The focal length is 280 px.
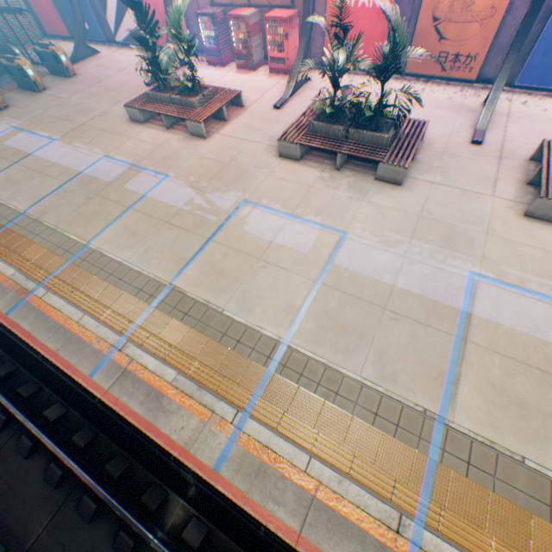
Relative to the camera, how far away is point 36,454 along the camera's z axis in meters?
5.73

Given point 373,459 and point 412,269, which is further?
point 412,269

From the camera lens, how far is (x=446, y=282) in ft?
19.3

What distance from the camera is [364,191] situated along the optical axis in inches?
305

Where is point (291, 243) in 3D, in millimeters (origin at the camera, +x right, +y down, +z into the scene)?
(396, -803, 6855)

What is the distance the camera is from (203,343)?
5.54 metres

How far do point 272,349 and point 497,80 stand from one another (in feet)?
36.0

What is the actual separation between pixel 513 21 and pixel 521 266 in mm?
9131

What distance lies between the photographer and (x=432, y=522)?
148 inches

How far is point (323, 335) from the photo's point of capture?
17.8 ft

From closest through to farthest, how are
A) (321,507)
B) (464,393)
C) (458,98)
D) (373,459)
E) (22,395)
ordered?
(321,507), (373,459), (464,393), (22,395), (458,98)

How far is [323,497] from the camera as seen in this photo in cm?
403

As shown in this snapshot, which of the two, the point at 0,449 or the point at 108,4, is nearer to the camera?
the point at 0,449

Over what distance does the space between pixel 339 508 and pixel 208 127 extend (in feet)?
38.7

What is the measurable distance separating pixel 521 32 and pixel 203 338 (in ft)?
40.9

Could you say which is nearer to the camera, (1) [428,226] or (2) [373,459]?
(2) [373,459]

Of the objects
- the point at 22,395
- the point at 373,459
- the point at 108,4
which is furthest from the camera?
the point at 108,4

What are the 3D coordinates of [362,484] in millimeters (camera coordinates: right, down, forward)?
(1275, 3063, 4059)

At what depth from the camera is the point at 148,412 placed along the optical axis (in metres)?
4.88

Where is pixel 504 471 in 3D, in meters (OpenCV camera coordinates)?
(3.33, 2.85, 4.02)

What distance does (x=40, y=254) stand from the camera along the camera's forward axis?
738 cm

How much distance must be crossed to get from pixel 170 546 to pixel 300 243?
20.5 ft

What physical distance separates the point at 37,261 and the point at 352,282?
26.3 ft
